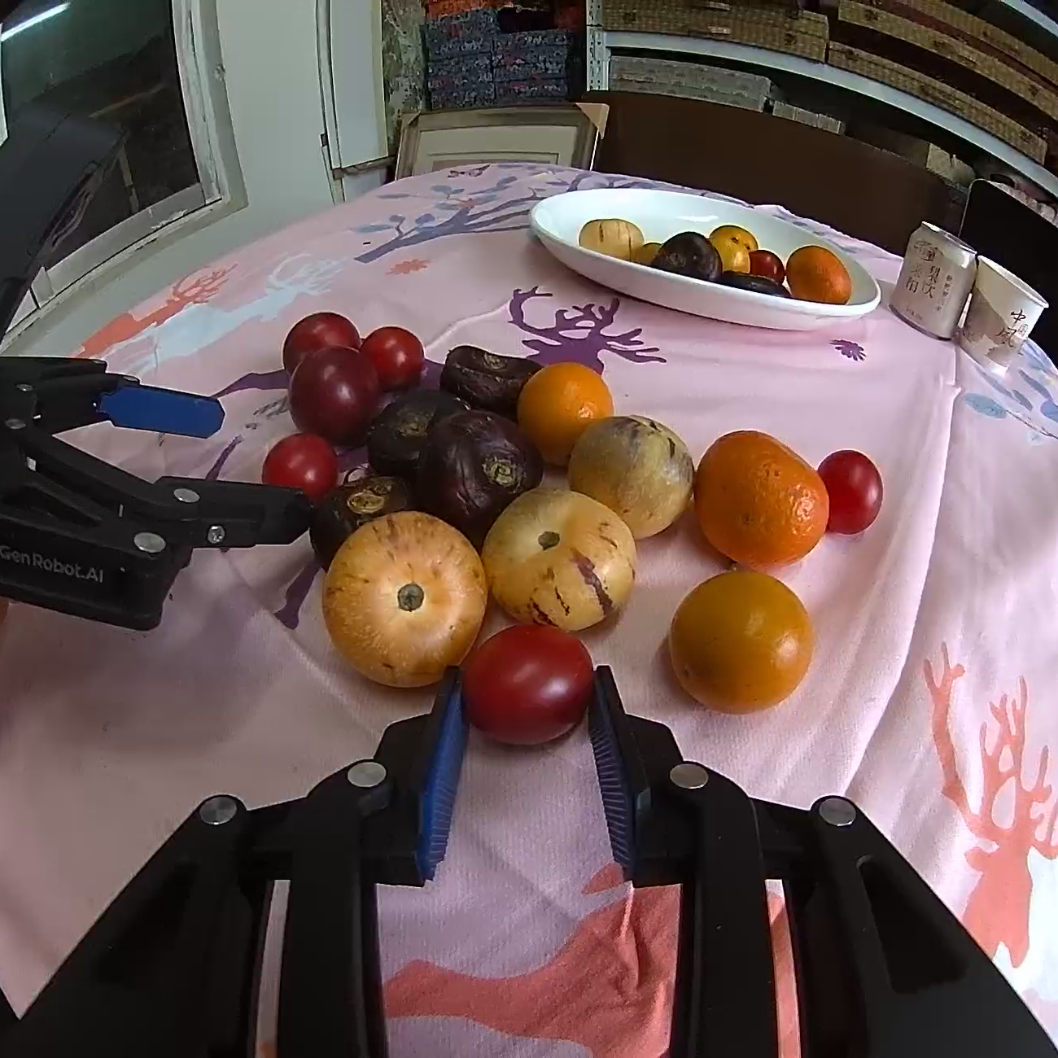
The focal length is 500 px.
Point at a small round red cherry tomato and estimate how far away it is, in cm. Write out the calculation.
Position in the image: (527, 682)
Edges: (462, 685), (592, 685)
Apparent span = 592 - 462 = 130 px
Actual span: about 3.0 cm
Distance from the camera = focal length * actual span / apparent span = 500 * 3.0 / 130 = 11.5 cm
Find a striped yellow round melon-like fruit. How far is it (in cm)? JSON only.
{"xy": [406, 596], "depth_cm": 11.4}
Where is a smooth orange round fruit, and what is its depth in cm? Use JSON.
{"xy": [741, 639], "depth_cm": 10.9}
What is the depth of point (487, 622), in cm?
13.4
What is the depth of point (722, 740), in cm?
11.9
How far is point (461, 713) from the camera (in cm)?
11.0
